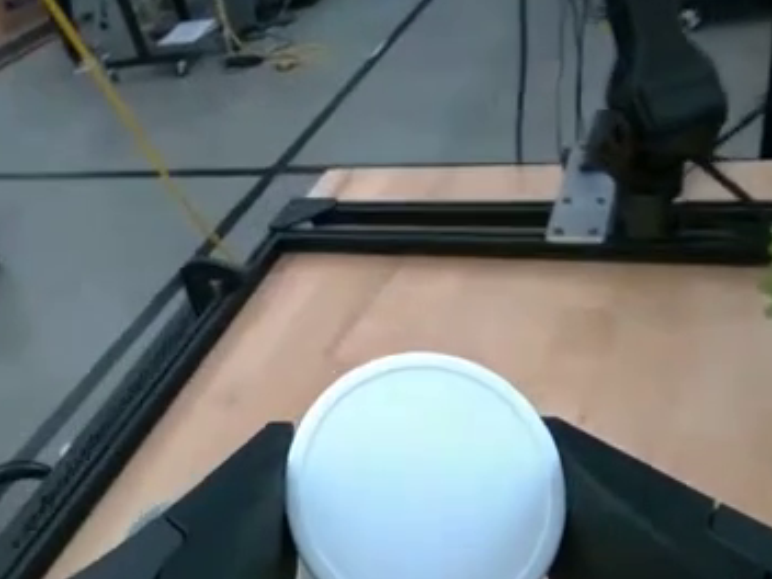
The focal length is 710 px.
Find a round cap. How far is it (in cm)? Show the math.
Location: (426, 477)
Endpoints: (297, 542), (555, 456)
Apparent size = √((555 − 297)² + (542 − 456)²) = 272 px
Real size ≈ 3.5 cm
Distance = focal length × real size ÷ apparent size = 710 × 3.5 ÷ 272 = 9.1 cm
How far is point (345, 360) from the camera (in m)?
0.609
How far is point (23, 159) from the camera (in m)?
3.852
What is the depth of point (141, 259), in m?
2.686
